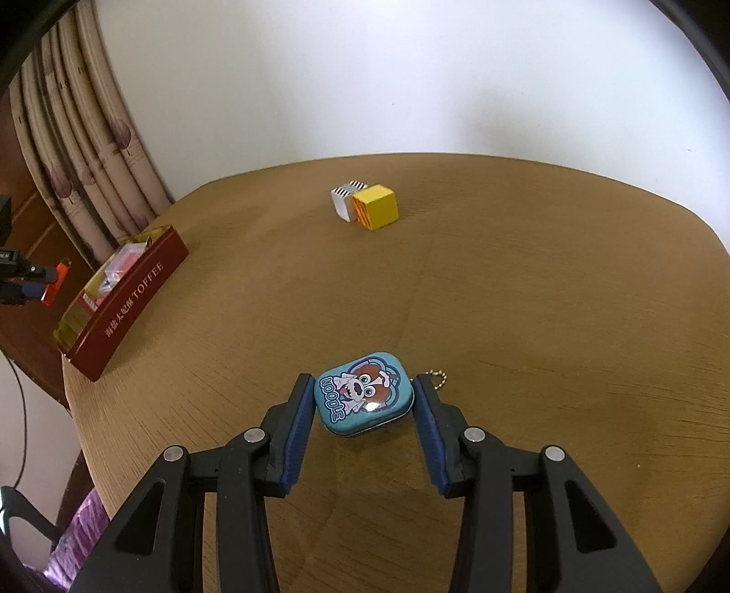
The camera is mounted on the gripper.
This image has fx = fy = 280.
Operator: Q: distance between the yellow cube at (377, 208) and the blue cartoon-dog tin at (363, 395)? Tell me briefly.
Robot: I'd say 19.2 centimeters.
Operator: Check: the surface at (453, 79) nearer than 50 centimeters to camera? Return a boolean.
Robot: true
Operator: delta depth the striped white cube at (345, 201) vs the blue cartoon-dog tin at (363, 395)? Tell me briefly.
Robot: Estimated 16.5 centimeters.
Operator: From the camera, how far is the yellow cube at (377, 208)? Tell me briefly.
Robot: About 24.7 centimeters.
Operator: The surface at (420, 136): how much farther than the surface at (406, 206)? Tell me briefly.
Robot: I'd say 10.9 centimeters.
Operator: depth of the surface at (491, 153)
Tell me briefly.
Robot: The camera is 34.9 centimeters from the surface at (491, 153).
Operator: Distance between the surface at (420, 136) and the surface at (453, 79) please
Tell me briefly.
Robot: Just about 11.8 centimeters.
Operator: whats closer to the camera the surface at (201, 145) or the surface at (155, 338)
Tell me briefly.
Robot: The surface at (155, 338).
